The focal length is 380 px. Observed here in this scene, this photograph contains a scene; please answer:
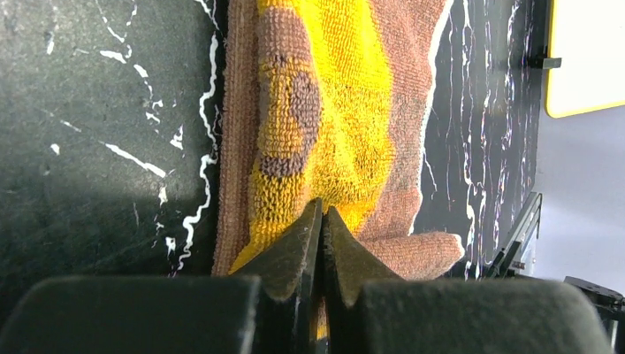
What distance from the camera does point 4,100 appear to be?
76 mm

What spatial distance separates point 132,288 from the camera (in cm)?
3.4

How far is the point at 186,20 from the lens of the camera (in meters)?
0.104

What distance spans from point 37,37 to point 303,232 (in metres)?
0.079

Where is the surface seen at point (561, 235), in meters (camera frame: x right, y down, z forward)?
(0.467, 0.110, 0.698)

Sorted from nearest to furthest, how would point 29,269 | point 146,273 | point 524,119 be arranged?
1. point 29,269
2. point 146,273
3. point 524,119

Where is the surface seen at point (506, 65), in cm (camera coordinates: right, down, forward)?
(20.8, -12.0, 39.9)

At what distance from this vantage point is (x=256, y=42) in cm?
11.1

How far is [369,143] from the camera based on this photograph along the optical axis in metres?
0.156

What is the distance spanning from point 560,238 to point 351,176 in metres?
0.722

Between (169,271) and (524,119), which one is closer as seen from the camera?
(169,271)

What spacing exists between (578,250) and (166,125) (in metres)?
0.802

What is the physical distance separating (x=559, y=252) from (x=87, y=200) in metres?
0.823

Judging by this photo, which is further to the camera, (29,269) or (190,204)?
(190,204)

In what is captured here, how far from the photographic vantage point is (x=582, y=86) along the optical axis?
1.637ft

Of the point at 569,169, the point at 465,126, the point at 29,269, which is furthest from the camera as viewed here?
the point at 569,169

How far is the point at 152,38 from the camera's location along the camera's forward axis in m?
0.097

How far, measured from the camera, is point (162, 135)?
10.3 centimetres

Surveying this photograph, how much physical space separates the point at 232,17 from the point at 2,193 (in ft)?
0.232

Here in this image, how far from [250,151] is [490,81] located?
0.315 metres

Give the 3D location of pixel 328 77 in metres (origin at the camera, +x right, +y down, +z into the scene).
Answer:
(0.006, -0.035, 0.134)

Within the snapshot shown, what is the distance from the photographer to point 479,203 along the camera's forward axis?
37.2cm
